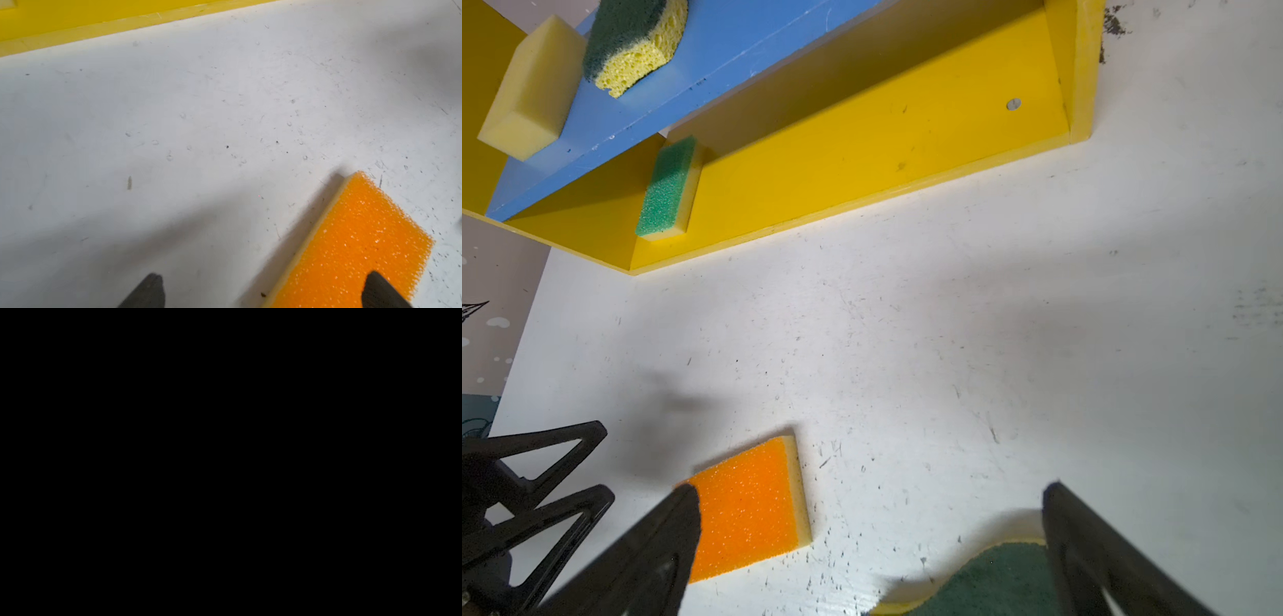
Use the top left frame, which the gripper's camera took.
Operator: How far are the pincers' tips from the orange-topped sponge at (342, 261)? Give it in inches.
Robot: It measures 3.5 in.
